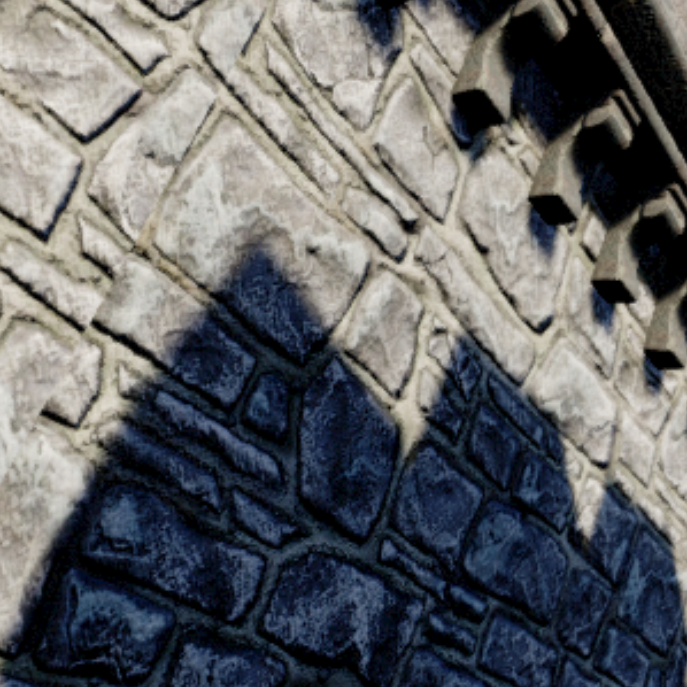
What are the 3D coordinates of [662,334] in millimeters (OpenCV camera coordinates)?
(2417, -96, 6468)

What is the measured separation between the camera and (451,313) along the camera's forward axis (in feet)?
15.2

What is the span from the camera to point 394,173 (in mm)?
4187

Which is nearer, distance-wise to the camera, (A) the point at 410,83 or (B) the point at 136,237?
(B) the point at 136,237

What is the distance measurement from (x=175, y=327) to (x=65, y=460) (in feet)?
2.45

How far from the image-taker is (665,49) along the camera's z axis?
5324 mm

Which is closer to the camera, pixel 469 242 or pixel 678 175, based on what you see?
pixel 469 242

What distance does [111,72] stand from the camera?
2.82 metres

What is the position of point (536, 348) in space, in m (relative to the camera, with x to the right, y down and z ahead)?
(1.23, 0.01, 5.34)

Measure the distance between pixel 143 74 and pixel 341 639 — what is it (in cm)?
301

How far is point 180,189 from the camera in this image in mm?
3138

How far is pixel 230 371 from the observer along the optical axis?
134 inches

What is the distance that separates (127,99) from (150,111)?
0.12 m

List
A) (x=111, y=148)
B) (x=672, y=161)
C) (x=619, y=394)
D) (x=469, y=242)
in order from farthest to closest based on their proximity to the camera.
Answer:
(x=619, y=394) > (x=672, y=161) > (x=469, y=242) > (x=111, y=148)

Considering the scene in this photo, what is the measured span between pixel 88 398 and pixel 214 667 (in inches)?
57.1

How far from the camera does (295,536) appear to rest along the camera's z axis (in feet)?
12.3

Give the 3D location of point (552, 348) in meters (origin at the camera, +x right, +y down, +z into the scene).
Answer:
(1.37, 0.01, 5.49)

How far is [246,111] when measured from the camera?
3.40 meters

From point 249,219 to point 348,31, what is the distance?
1.23 metres

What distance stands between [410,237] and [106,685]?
2771 millimetres

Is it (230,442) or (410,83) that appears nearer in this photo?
(230,442)

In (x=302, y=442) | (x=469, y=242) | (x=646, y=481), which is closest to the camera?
(x=302, y=442)

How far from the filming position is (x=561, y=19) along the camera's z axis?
4.68 metres
